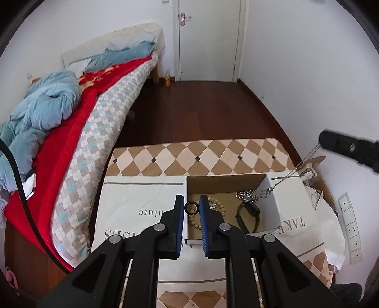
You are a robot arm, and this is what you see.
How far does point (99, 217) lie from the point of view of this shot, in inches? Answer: 10.9
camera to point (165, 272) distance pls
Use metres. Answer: 0.215
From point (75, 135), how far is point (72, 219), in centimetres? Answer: 29.9
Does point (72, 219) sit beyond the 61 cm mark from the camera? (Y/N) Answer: N
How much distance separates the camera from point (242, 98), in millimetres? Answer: 1593
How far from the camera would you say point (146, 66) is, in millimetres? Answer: 1046
